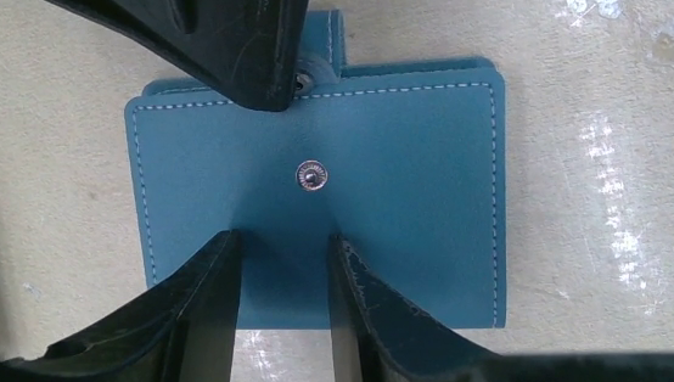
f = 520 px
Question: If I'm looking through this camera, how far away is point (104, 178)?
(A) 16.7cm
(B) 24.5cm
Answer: (A)

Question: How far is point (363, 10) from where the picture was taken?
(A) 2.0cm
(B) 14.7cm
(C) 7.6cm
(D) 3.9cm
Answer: (B)

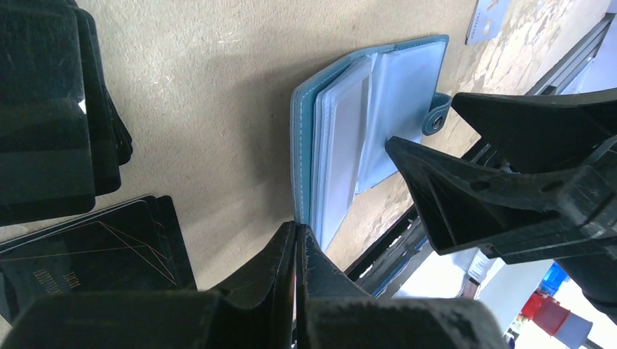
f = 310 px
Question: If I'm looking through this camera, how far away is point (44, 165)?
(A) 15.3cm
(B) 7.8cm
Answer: (B)

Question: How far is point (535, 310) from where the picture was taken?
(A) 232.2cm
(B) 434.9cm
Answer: (A)

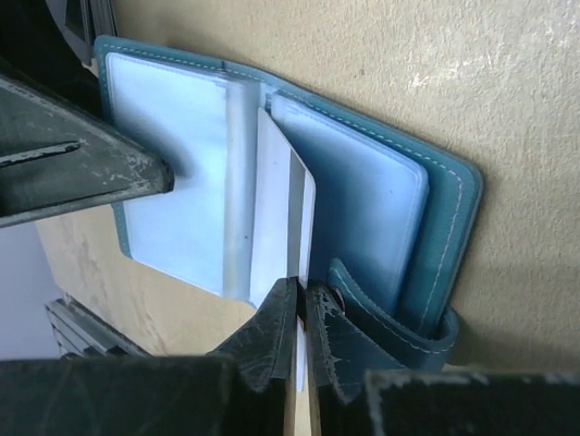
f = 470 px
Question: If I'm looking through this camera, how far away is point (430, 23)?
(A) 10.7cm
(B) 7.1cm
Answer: (A)

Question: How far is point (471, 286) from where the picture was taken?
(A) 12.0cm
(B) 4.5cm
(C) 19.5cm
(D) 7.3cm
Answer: (A)

